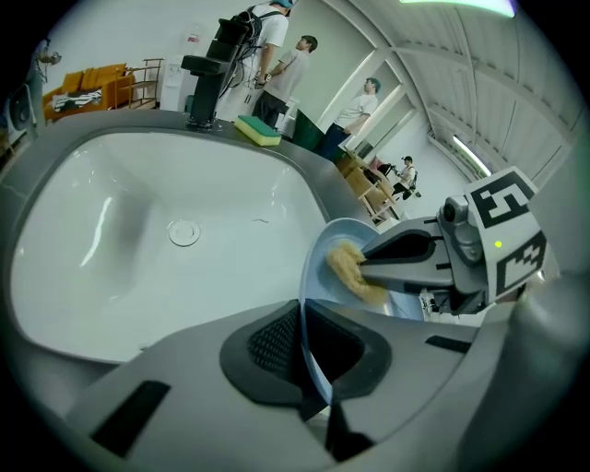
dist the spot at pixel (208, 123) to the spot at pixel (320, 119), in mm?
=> Looks like 3123 mm.
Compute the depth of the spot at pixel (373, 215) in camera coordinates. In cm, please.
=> It's roughly 163.9 cm from the lens.
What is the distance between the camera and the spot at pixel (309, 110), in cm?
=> It's roughly 216.4 cm from the lens.
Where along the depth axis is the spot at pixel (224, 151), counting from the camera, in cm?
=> Its depth is about 22.3 cm.
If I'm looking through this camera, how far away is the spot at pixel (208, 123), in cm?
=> 19.2 cm, roughly.
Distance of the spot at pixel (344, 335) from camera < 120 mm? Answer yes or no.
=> Yes.
